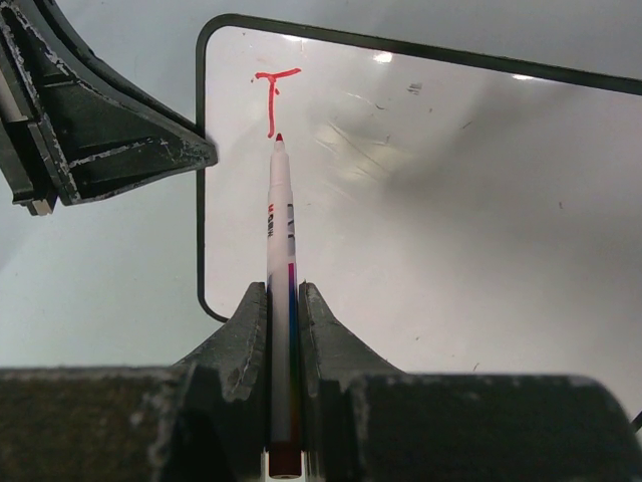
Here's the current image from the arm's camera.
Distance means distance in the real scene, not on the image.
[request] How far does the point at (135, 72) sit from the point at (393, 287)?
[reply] 14 inches
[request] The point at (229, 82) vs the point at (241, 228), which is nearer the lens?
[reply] The point at (229, 82)
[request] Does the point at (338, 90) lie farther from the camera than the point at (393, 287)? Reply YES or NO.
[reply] NO
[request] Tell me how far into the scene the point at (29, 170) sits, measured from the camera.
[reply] 8 inches
